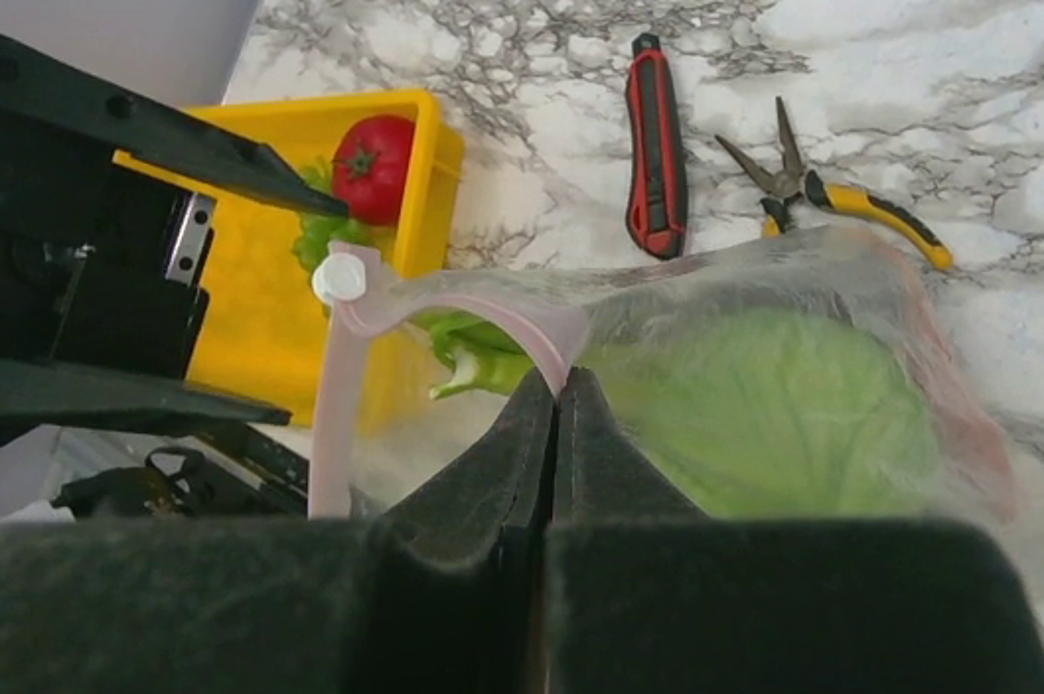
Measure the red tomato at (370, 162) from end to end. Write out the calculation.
True size: about 7.7 cm
Edges: (359, 220), (380, 116)
Size in pixels = sqrt((380 - 359)^2 + (220 - 116)^2) = 106 px
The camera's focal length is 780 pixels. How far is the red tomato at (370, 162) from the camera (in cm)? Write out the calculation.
Distance = focal length * true size / size in pixels = 780 * 7.7 / 106 = 56.7 cm
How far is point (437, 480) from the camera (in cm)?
9.1
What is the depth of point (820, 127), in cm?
48.0
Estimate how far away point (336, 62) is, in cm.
68.6
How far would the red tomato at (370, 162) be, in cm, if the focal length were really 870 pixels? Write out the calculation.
Distance = focal length * true size / size in pixels = 870 * 7.7 / 106 = 63.2 cm
